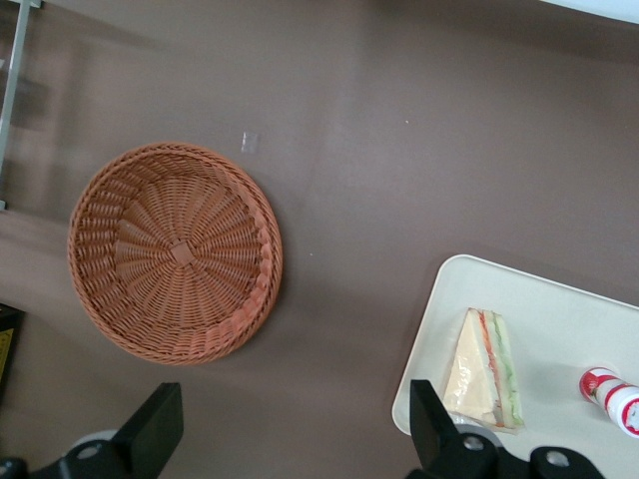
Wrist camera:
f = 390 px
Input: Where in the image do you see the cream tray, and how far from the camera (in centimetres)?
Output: (x=558, y=314), 52.0 cm
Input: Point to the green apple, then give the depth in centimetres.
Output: not in view
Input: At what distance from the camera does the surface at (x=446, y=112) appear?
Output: about 51.8 cm
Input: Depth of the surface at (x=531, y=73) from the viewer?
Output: about 50.5 cm
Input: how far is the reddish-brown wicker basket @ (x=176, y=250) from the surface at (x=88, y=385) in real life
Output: about 25.9 cm
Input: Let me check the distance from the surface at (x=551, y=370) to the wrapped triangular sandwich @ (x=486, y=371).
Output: about 13.0 cm
